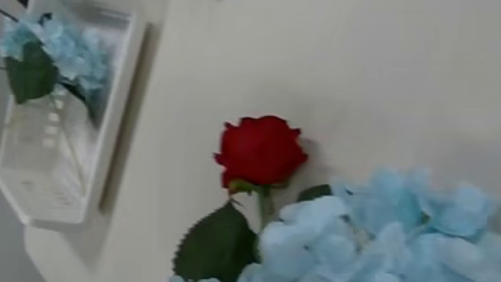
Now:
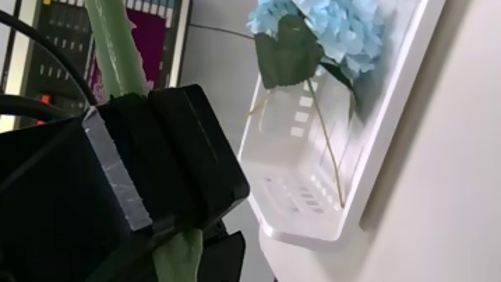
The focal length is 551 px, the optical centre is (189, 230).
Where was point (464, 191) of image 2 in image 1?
[162, 171]
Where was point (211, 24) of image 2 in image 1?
out of view
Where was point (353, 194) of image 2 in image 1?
[91, 184]
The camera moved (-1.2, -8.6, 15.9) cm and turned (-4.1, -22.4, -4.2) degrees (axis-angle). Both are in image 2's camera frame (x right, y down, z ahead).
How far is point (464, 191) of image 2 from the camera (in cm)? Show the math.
In image 1: (162, 171)
Lens distortion: small
Without the rotation = (162, 171) rotated by (4.1, 22.4, 4.2) degrees = (392, 132)
Parallax in x = 392 − 464 = -72 px
Pixels from centre = 392 − 189 = 203 px
Depth = (focal length × move right − pixels from centre × move ahead) / parallax = (551 × (-1.2) − 203 × 15.9) / (-72) = (-661.2 − 3227.7) / (-72) = -3888.9 / (-72) = 54.0 cm
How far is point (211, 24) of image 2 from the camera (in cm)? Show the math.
In image 1: out of view, so can't triangulate
Depth ≈ 216.0 cm
